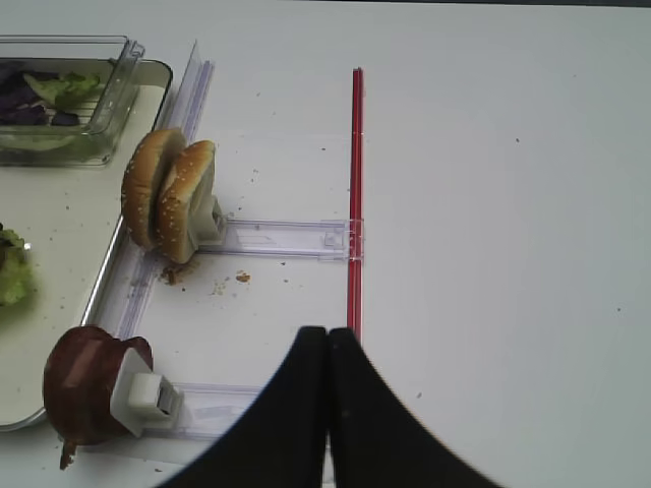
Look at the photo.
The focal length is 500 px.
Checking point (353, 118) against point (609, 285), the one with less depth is point (609, 285).
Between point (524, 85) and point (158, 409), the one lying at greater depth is point (524, 85).
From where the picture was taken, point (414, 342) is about 34.4 centimeters away.
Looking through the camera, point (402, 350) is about 34.1 centimeters away.
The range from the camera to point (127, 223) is 33.1 centimeters.
